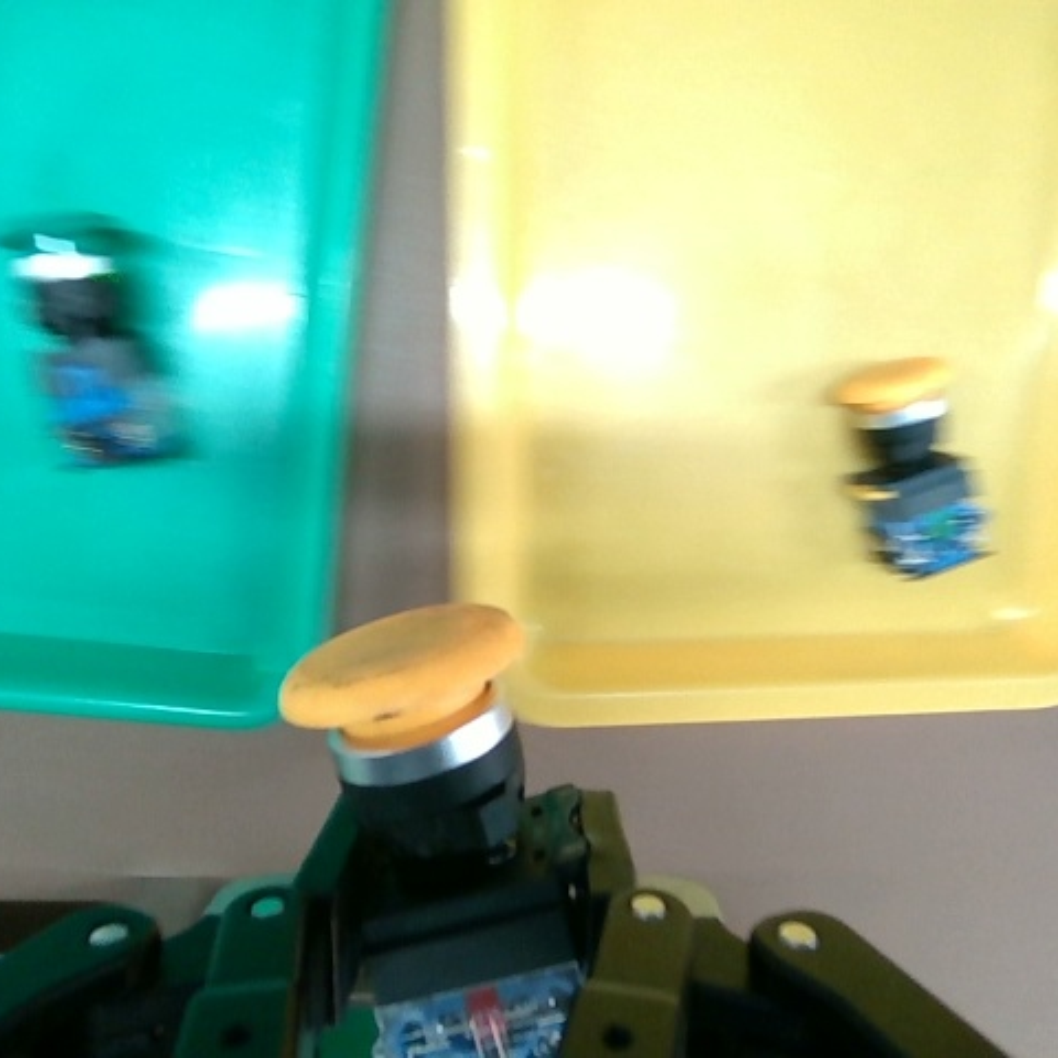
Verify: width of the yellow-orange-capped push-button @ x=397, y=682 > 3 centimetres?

Yes.

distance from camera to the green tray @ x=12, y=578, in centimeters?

31.2

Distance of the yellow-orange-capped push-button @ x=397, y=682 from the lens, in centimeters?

13.3

